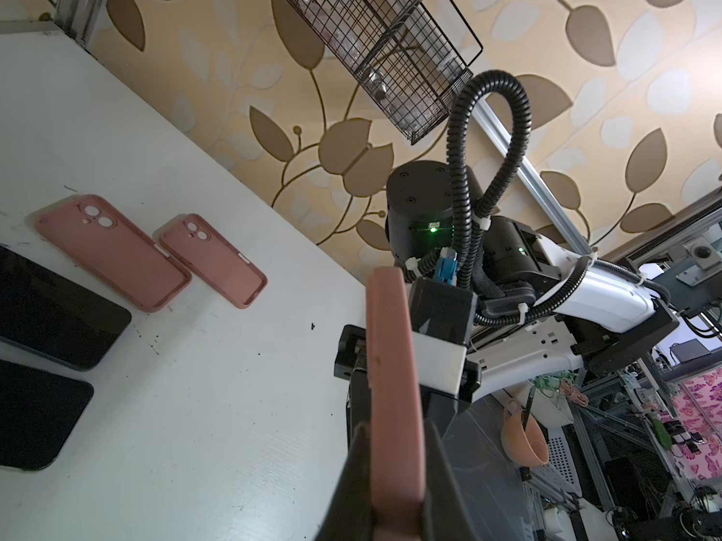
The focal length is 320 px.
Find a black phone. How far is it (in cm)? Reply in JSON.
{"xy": [70, 325], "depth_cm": 32.4}
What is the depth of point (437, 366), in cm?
14.8
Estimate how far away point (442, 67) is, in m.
0.53
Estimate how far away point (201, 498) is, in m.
0.33
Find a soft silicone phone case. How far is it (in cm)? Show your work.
Pixel: (89, 230)
Opposite edges: (94, 274), (134, 224)
Size in pixels = √((134 − 94)² + (274 − 224)²) = 64 px
Physical size ≈ 7.7 cm
Depth = focal length × physical size ÷ size in pixels = 320 × 7.7 ÷ 64 = 38.5 cm
